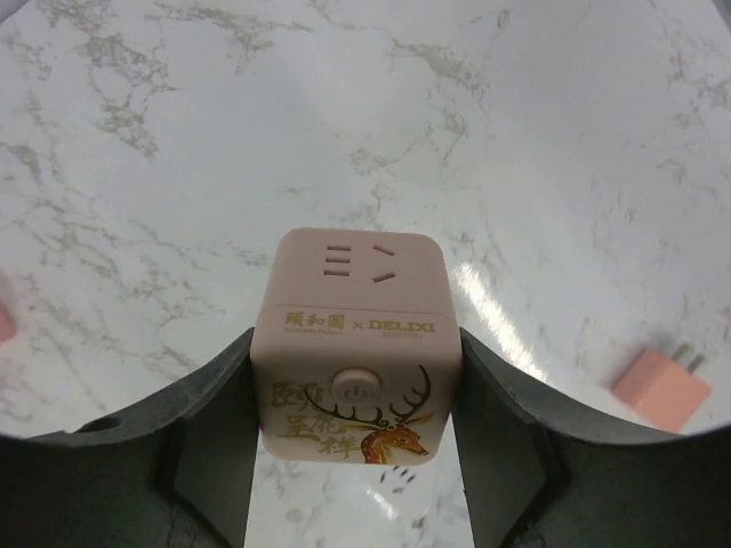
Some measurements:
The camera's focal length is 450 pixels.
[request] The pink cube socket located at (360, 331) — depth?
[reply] Close to 115 millimetres.
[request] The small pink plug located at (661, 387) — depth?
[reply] Close to 288 millimetres.
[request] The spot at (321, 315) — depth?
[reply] Close to 118 millimetres.
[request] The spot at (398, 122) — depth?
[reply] Close to 305 millimetres.
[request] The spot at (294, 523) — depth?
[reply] Close to 347 millimetres.
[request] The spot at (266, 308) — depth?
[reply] Close to 120 millimetres.
